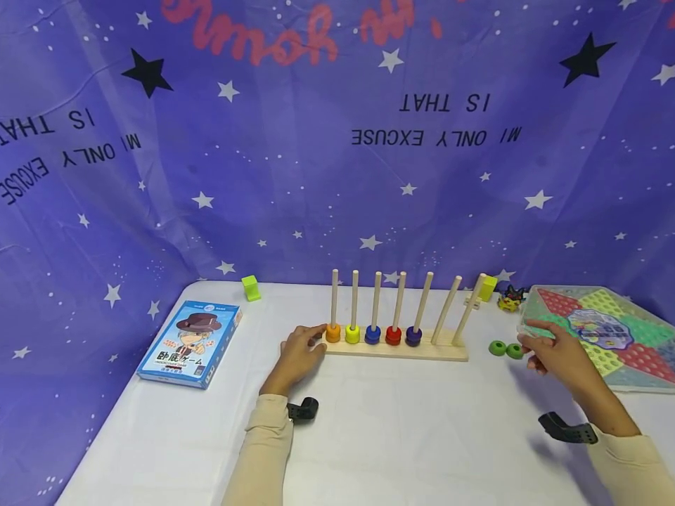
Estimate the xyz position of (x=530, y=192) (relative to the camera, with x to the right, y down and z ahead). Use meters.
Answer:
(0.349, -0.123, 0.627)

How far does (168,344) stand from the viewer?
2.016 ft

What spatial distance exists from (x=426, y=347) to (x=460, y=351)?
6.1 cm

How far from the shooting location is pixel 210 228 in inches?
26.78

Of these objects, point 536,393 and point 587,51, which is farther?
point 536,393

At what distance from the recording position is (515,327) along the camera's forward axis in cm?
70.1

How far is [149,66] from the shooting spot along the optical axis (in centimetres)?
46.5

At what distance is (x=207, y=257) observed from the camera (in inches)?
29.02

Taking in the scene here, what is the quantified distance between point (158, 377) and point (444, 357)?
20.62 inches

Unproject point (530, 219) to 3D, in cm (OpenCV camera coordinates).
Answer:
(37.3, -7.1, 66.9)

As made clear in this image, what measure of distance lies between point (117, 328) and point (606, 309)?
970 mm

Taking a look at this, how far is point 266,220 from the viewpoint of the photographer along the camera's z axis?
0.657 m

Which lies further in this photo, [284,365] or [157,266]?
[157,266]

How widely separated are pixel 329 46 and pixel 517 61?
0.262m

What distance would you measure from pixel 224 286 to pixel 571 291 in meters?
0.786

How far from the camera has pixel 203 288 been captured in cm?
76.4

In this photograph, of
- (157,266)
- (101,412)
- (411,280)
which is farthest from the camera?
(411,280)

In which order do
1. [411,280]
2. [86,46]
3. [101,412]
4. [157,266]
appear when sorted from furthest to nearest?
[411,280], [157,266], [101,412], [86,46]

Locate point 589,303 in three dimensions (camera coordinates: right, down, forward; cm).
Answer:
(53.4, 12.0, 74.3)

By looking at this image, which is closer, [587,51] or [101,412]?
[587,51]

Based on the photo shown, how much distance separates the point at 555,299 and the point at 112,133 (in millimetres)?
922

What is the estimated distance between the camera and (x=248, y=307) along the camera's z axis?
2.445 feet

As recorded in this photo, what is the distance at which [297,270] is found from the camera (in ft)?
2.514
